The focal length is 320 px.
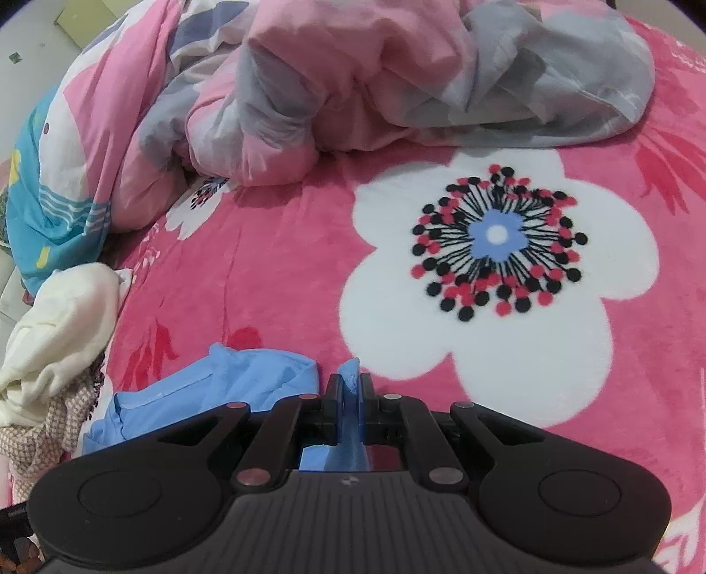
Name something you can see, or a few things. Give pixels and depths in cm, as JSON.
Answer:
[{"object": "blanket", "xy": [282, 274], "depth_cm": 29.5}, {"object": "rumpled quilt", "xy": [353, 88], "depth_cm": 24.9}, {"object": "garment", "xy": [221, 388], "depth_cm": 25.8}]

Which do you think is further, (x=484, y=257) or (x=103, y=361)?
(x=103, y=361)

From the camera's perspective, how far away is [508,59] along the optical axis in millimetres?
167

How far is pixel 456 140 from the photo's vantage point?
0.862 ft

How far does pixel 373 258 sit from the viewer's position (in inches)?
10.03

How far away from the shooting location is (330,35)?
17.0 cm

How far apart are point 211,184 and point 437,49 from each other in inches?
17.55

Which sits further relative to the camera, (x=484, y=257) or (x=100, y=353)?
(x=100, y=353)

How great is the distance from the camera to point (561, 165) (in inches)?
8.31

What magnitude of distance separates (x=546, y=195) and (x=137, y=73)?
1.852 feet

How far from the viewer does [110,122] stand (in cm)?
35.8

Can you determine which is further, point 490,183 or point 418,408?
point 490,183

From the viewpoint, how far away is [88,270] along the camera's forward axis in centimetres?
43.0

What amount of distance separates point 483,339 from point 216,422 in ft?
0.514

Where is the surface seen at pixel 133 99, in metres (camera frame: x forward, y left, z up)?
(0.362, 0.337, 0.321)

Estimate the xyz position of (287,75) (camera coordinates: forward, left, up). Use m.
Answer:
(0.213, 0.048, 0.180)

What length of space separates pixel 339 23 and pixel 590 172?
0.706 feet

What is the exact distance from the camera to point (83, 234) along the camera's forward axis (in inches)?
18.07
